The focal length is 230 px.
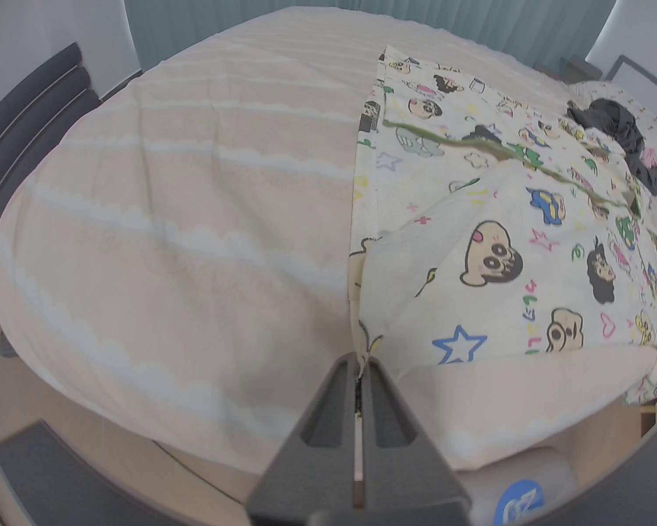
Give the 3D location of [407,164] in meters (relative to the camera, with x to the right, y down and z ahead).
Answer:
(0.059, -0.074, 0.155)

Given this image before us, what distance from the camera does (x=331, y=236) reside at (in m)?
0.125

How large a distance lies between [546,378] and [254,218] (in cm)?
19.4

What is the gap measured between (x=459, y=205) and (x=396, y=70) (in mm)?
279

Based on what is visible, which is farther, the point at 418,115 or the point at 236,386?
the point at 418,115

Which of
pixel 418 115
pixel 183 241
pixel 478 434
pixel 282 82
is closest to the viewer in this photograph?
pixel 478 434

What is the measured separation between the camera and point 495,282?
3.86 inches

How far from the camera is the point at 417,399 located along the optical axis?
0.089 m

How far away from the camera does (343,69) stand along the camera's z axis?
0.249 metres

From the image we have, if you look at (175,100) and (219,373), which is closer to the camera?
(219,373)

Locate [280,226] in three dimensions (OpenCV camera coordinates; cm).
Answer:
(-2.8, -2.0, 12.7)

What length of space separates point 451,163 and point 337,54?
1.000ft

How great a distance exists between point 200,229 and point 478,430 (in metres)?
0.182

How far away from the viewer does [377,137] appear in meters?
0.169

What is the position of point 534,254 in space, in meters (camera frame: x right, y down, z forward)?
(0.129, -0.002, 0.109)

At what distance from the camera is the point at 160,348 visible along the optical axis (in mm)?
94

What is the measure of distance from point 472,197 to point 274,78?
268mm

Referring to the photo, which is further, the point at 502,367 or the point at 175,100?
the point at 175,100

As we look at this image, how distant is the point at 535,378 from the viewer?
88 millimetres

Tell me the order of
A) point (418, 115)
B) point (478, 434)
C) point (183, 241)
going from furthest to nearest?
point (418, 115) → point (183, 241) → point (478, 434)

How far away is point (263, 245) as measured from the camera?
12.1 centimetres

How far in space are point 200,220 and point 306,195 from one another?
2.62 inches

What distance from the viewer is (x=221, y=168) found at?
14.8 cm
